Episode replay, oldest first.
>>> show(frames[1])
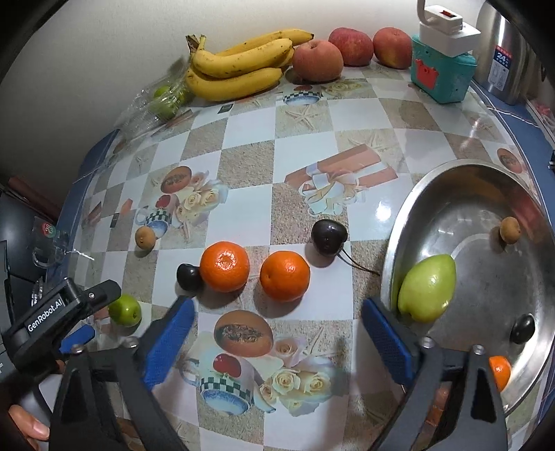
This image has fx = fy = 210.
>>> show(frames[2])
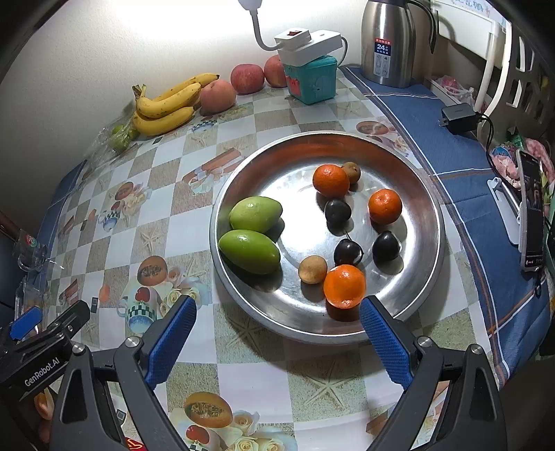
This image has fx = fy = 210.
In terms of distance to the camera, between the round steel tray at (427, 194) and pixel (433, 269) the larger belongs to the round steel tray at (427, 194).
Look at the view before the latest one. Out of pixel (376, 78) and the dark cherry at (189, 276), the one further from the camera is pixel (376, 78).
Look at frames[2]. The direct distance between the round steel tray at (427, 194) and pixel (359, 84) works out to 32.8cm.
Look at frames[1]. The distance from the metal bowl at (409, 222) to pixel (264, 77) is 26.6cm.
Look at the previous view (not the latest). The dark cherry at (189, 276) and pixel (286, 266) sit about 8.8cm from each other.
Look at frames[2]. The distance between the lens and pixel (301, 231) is 21.9cm.
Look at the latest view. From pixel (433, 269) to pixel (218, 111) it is 42.6cm.
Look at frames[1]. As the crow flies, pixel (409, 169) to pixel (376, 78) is 17.8cm.
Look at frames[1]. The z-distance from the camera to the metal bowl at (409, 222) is 12.4cm.
